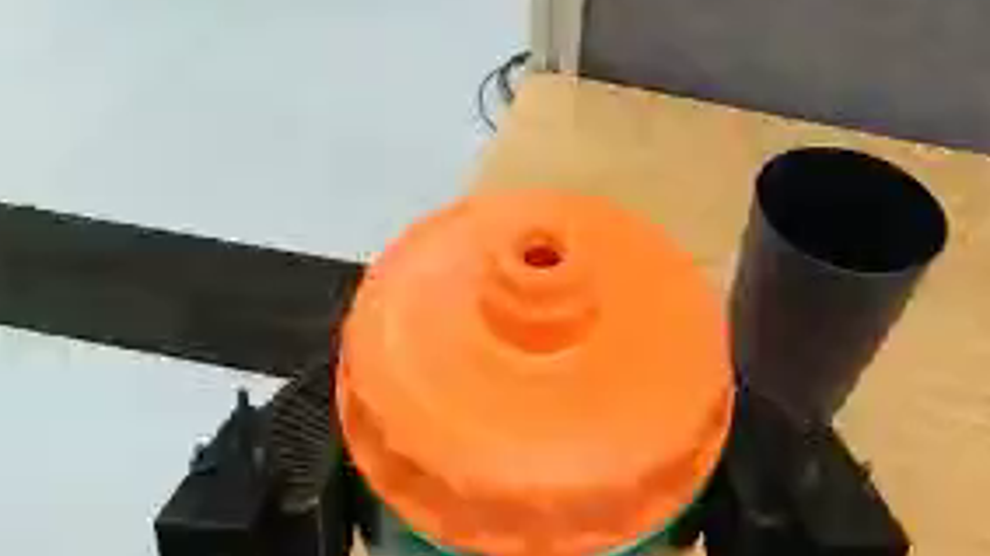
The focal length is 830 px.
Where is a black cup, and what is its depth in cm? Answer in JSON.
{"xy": [830, 274], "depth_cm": 36.6}
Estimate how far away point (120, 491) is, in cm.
120.8
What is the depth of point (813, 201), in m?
0.431
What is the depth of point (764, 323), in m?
0.410
